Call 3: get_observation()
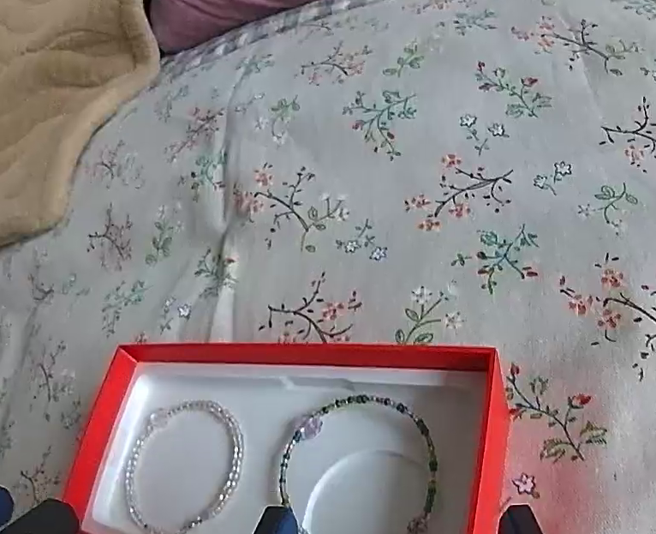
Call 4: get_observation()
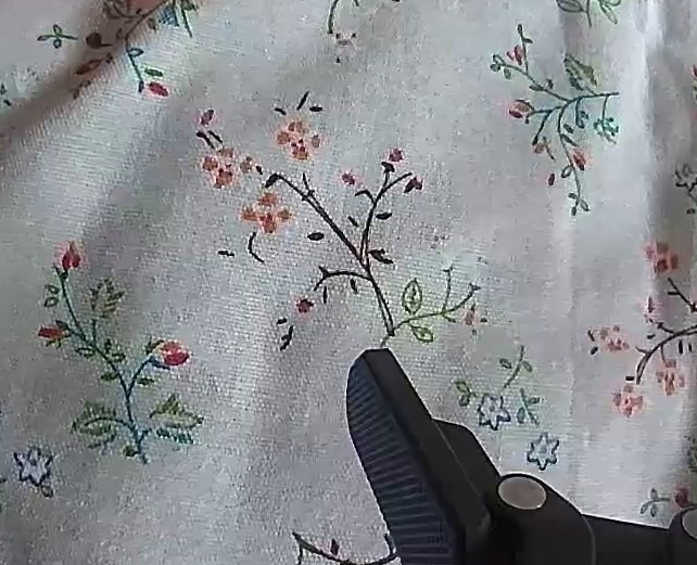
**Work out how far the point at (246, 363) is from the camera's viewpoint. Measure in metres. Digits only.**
0.16

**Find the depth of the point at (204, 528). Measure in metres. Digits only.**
0.14

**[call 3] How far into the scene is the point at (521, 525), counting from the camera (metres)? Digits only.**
0.09

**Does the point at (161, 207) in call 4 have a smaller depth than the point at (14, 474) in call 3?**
yes

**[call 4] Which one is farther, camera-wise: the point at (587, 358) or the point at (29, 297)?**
point at (587, 358)

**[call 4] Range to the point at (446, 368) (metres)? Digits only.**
0.17

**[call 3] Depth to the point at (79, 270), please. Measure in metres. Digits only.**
0.42

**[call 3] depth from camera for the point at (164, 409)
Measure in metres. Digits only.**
0.23

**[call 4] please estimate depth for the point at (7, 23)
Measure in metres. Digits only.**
0.15

